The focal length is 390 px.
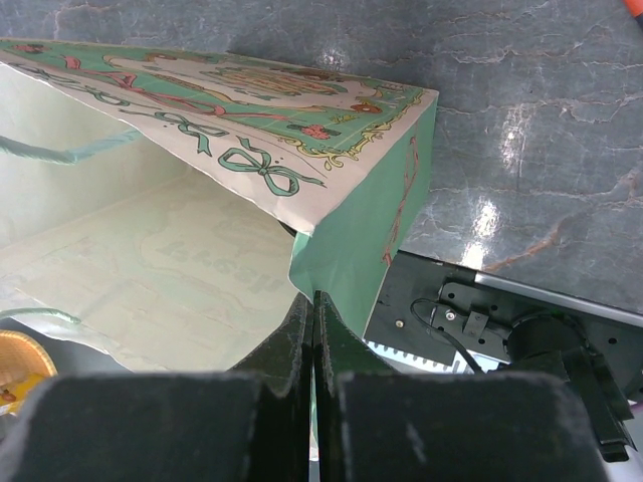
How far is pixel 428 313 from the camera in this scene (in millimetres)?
402

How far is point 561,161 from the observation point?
0.32 meters

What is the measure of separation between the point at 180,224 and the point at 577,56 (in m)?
0.33

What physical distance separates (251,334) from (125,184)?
0.17m

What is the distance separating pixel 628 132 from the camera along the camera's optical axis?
294 mm

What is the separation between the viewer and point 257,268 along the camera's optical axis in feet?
0.91

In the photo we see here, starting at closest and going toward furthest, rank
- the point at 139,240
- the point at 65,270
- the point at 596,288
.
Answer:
the point at 65,270
the point at 139,240
the point at 596,288

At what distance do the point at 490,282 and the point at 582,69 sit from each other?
0.19 m

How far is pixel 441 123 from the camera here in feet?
1.10

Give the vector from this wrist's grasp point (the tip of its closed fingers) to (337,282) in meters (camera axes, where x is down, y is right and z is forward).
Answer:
(-0.005, 0.009, 0.006)

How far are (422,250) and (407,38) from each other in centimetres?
18.9

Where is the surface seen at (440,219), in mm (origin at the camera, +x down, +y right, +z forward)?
(-21, 113, 368)

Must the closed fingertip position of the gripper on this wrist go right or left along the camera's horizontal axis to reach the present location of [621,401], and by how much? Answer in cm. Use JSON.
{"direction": "right", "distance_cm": 19.1}

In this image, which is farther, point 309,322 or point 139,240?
point 139,240

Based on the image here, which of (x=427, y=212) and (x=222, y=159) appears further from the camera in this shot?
(x=427, y=212)

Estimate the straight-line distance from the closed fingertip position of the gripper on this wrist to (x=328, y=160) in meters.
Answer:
0.06

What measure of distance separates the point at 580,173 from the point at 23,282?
397 mm

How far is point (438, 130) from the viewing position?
0.34 metres

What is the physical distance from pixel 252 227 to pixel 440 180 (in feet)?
0.57

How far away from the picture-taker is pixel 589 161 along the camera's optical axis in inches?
12.19

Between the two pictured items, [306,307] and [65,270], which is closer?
[306,307]

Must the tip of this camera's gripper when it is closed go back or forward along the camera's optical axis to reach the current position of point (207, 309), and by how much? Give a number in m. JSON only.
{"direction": "forward", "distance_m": 0.089}

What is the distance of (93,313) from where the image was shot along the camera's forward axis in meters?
0.22

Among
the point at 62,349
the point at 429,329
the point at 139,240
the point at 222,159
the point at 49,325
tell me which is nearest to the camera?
the point at 222,159

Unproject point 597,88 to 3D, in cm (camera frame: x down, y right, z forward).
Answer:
(-11.5, 20.8, 29.1)

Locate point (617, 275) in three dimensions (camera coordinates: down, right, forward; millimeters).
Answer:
(29, 255, 333)

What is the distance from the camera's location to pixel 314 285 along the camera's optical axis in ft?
0.45
